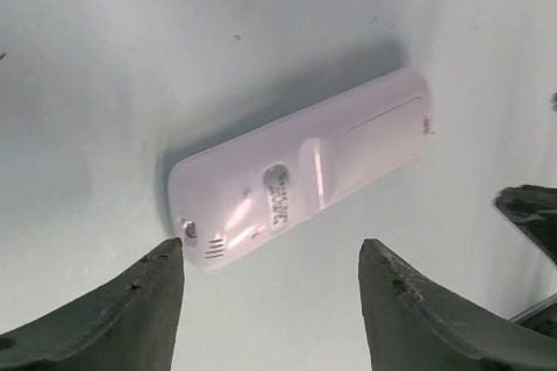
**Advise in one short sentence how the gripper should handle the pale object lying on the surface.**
Grip it gently across its narrow width, near the middle, so it stays balanced.

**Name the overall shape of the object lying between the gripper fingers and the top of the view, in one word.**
Rectangular

**sideways move needed to align with the remote @ (302, 171) in centimetres?**
For the remote @ (302, 171): 1.2 cm right.

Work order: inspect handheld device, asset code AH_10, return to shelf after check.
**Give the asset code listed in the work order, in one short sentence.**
The asset code is AH_10.

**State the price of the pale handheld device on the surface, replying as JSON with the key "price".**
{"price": "cannot tell from the photo"}

